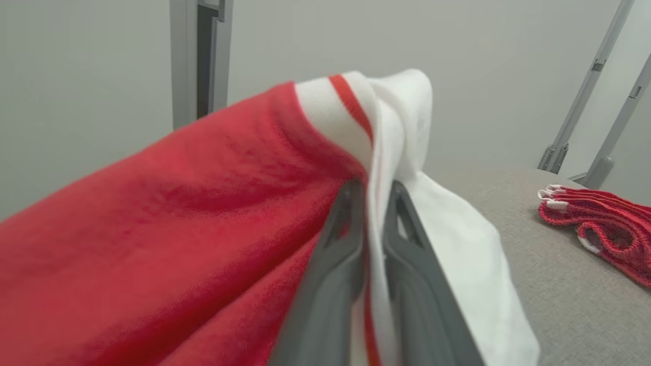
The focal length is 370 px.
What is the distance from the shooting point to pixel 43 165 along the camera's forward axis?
482mm

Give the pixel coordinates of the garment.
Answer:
[126,245]

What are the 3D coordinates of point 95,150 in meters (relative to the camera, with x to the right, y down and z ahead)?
(-0.285, -0.041, 0.498)

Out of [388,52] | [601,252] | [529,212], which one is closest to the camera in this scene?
[601,252]

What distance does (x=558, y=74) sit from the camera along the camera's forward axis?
83.3 centimetres

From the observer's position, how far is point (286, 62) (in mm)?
551

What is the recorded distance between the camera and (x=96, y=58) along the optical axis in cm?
44.9

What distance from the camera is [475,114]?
0.77 m

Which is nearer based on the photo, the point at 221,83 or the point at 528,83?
the point at 221,83

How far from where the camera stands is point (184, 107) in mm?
521

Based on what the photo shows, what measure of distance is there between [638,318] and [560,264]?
70 mm

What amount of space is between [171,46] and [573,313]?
0.51 metres

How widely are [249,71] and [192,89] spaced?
0.08 m

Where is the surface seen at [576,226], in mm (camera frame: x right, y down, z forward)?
(270, 48, 364)

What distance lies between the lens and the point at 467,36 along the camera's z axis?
661 millimetres

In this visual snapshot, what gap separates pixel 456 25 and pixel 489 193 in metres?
0.38

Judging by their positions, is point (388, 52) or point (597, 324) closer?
point (597, 324)

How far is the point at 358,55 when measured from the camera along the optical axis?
590 millimetres
